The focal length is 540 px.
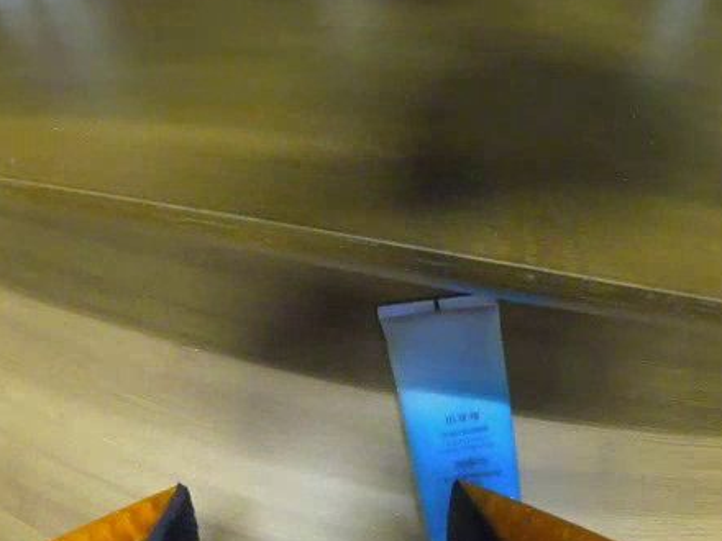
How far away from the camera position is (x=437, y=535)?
17.1 cm

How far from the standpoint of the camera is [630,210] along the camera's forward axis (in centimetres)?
10.1

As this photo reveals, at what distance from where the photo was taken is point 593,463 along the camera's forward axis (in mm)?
185

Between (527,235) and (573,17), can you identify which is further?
(573,17)

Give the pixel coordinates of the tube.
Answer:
(452, 413)

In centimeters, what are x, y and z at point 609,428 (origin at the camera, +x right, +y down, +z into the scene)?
(10.1, 7.2, 19.1)

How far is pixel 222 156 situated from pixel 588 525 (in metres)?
0.195

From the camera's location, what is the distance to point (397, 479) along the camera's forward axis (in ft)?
0.615

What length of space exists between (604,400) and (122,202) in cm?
19.2

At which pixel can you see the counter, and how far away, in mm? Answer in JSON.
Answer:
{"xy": [399, 84], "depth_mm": 124}

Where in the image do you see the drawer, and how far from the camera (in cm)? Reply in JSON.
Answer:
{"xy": [104, 379], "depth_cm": 21.0}

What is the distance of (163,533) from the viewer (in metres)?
0.107

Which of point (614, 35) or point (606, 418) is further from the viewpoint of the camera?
point (606, 418)

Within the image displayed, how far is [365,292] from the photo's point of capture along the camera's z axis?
0.227 meters

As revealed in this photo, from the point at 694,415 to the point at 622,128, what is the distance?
15.4 centimetres

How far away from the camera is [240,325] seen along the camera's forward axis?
222 mm

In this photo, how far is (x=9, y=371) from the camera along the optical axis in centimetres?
21.2

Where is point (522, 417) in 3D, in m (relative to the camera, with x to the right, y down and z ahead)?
(0.064, 0.065, 0.197)

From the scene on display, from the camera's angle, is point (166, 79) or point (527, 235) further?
point (166, 79)

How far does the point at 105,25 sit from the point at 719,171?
0.643ft
